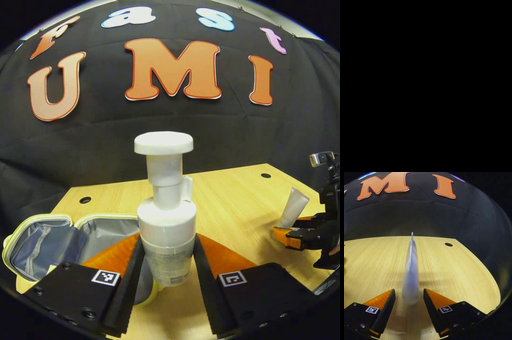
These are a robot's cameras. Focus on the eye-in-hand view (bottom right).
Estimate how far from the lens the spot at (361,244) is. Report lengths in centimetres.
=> 35.2cm
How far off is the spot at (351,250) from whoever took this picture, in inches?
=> 11.0in
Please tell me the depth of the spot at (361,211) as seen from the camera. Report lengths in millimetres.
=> 270mm
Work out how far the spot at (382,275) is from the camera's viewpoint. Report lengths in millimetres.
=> 202mm
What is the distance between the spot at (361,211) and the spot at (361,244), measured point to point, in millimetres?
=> 291mm
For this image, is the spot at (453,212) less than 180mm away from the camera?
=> No
